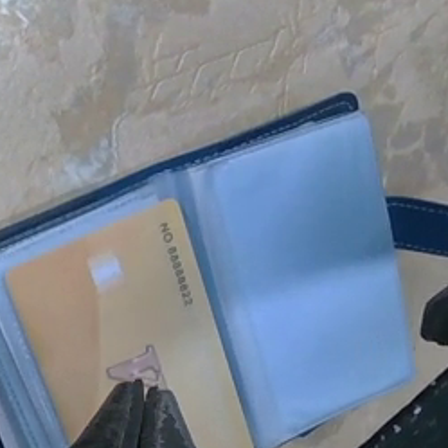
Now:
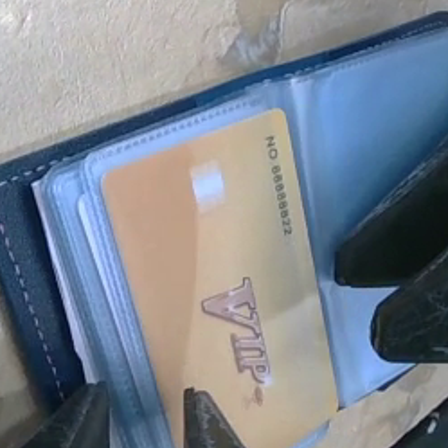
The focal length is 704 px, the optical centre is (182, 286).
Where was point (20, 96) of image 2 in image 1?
out of view
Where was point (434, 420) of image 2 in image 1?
out of view
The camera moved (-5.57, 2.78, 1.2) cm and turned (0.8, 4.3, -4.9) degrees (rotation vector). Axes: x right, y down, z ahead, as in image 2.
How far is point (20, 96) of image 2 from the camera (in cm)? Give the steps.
In image 1: out of view, so can't triangulate
Depth ≈ 13.8 cm
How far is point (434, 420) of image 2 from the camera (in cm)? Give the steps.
In image 1: out of view, so can't triangulate
Depth ≈ 25.6 cm
